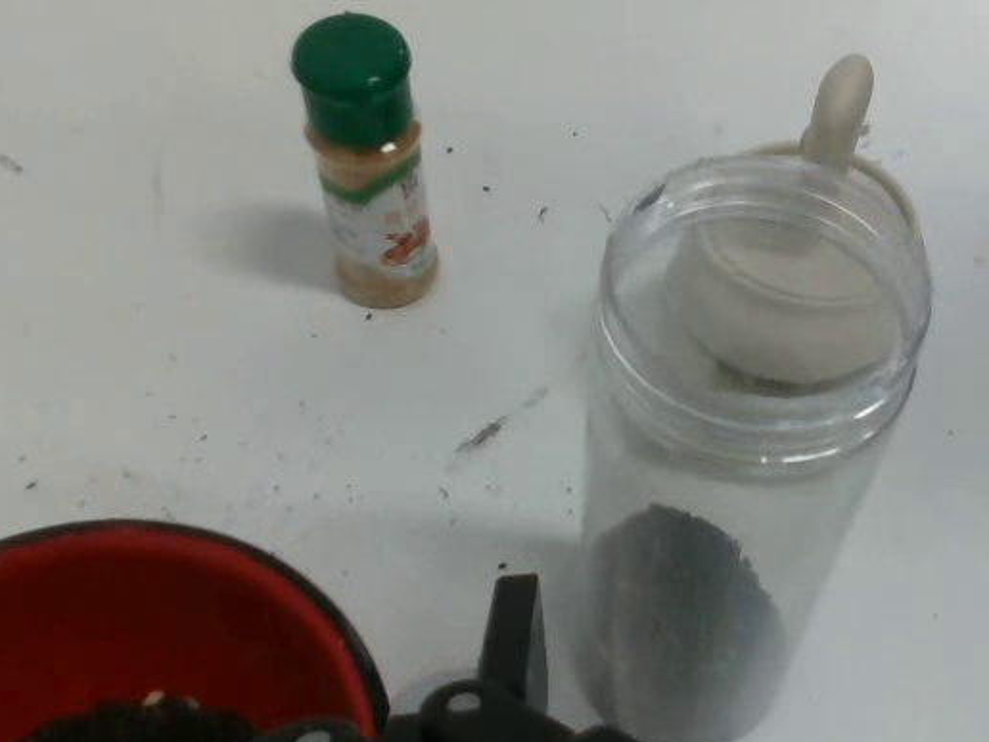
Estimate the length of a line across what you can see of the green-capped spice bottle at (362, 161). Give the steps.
True size ≈ 3.3 cm
Endpoints: (318, 171), (418, 149)
Apparent size = sqrt((418 - 318)^2 + (171 - 149)^2) = 102 px
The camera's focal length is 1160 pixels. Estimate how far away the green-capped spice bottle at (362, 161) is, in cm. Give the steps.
Distance from the camera = focal length * true size / apparent size = 1160 * 3.3 / 102 = 37.5 cm
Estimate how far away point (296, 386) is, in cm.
40.9
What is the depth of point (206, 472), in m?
0.388
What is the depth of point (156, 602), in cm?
31.7
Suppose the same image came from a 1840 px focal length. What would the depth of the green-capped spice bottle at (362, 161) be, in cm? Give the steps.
Distance from the camera = focal length * true size / apparent size = 1840 * 3.3 / 102 = 59.5 cm
